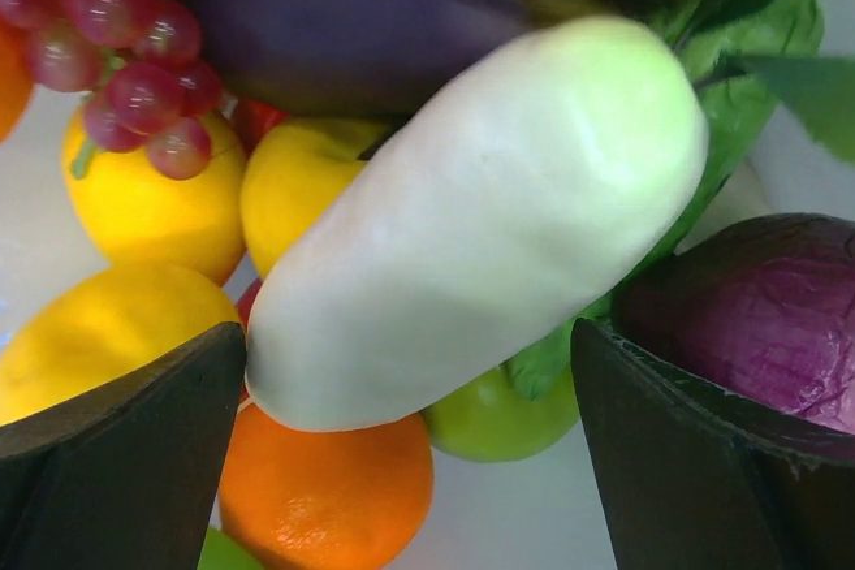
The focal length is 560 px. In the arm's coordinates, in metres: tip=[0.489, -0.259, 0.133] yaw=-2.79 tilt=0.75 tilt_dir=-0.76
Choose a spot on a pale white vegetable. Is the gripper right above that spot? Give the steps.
Pale white vegetable: pixel (517, 198)
Where the gripper would land: (406, 329)
Gap right in the image ≈ 0.034 m
Gap up in the image ≈ 0.039 m
Image right, in the arm's axes = (cos(yaw), sin(yaw)) = (cos(-2.79), sin(-2.79)) = (-0.939, -0.344)
Image up, in the arm's axes = (-sin(yaw), cos(yaw)) = (0.344, -0.939)
Move = gap right × image right + gap up × image up = 0.034 × (-0.939, -0.344) + 0.039 × (0.344, -0.939) = (-0.019, -0.048) m
New position = tip + move = (0.489, -0.259) + (-0.019, -0.048) = (0.470, -0.307) m
Length of the move = √((-0.019)² + (-0.048)²) = 0.052 m
Lined up (within 0.02 m)? 0.052 ≥ 0.02, so no
